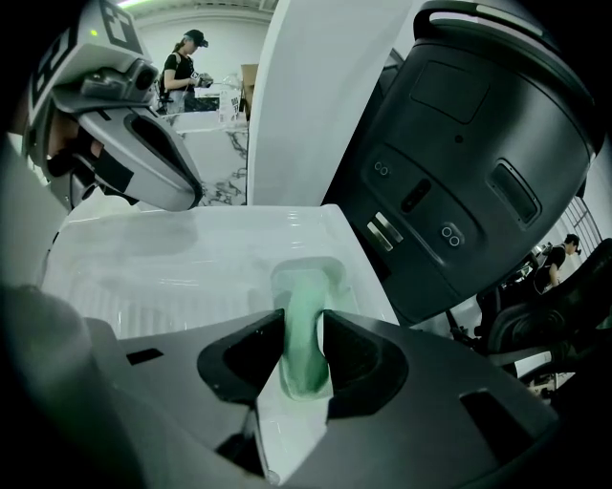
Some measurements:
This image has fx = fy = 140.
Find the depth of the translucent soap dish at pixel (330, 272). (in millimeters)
Approximately 162mm.
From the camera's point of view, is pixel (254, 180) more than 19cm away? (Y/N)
Y.
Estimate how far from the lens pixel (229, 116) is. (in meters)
Approximately 0.329m.
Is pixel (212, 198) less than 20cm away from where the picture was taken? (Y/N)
N.
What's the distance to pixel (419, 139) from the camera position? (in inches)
Approximately 9.0in.
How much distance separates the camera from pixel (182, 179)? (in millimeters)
Approximately 81mm.
